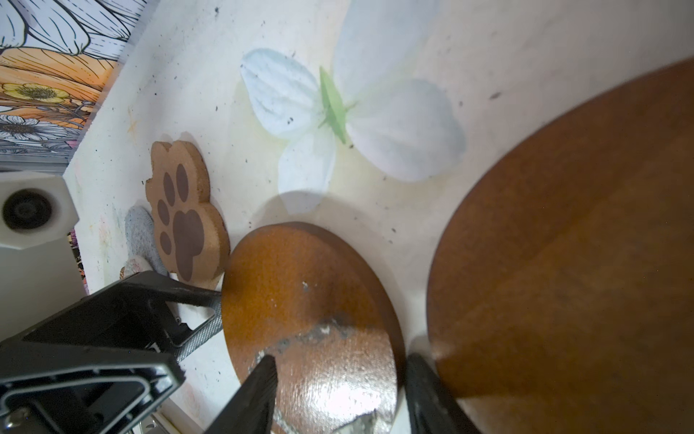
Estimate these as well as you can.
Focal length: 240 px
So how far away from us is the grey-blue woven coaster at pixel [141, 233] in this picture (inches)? 10.1 in
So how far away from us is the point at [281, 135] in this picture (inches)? 4.8 in
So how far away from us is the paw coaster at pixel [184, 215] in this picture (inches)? 7.3 in
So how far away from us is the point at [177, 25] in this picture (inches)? 6.4 in
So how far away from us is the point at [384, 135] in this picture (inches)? 3.5 in
